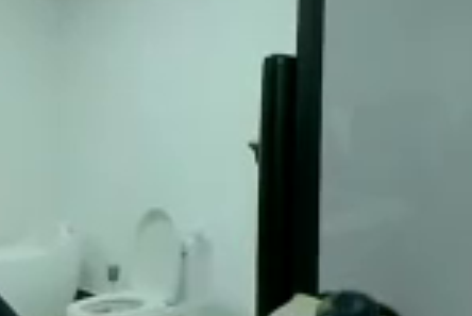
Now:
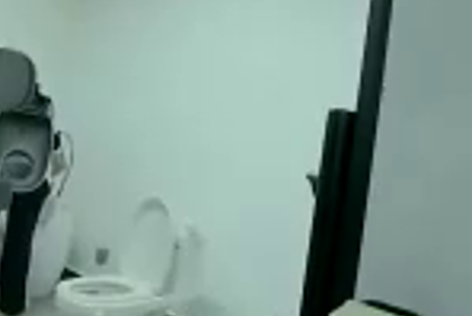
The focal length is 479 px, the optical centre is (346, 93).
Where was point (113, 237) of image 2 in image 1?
[121, 253]
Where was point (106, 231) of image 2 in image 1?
[114, 247]
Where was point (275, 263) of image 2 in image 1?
hidden
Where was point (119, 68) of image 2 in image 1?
[109, 81]
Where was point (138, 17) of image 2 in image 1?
[121, 27]
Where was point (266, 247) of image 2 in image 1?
hidden
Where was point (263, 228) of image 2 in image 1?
hidden
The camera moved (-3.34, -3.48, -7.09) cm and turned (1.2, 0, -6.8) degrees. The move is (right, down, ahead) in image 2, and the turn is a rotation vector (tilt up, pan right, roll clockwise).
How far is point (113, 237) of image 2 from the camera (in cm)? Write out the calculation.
In image 1: (121, 253)
Lens distortion: too large to triangulate
Depth by eye ≈ 334.0 cm
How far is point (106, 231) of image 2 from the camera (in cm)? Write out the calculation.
In image 1: (114, 247)
Lens distortion: too large to triangulate
Depth by eye ≈ 338.3 cm
